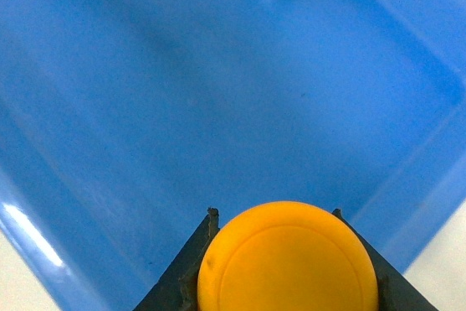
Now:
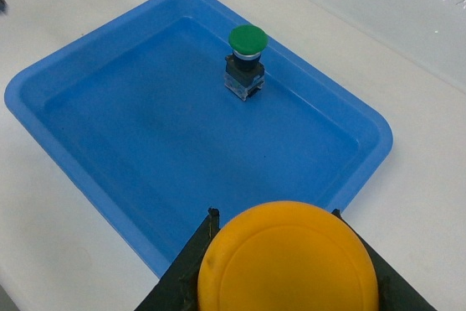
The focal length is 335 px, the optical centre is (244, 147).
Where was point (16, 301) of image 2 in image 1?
out of view
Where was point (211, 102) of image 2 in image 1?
out of view
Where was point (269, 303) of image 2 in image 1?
moved
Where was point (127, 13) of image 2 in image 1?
out of view
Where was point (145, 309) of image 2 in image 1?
on the gripper
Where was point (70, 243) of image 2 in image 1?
out of view
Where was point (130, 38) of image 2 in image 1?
out of view
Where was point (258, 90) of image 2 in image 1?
out of view
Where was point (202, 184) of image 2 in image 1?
[189, 136]
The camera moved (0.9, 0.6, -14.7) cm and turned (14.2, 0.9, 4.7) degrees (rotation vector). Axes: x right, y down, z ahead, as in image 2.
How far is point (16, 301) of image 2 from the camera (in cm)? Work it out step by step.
In image 1: out of view, so can't triangulate
Estimated depth: about 26.4 cm
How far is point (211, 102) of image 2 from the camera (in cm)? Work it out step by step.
In image 1: out of view, so can't triangulate
Estimated depth: about 37.2 cm
